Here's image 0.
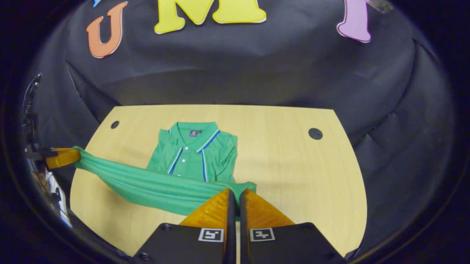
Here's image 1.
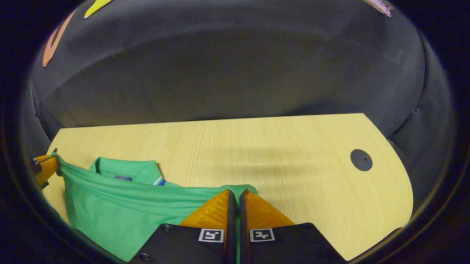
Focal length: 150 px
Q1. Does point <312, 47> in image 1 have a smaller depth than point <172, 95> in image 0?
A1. yes

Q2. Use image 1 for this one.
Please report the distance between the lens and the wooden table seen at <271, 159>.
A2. 209 mm

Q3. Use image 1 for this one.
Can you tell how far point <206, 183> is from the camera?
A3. 182 mm

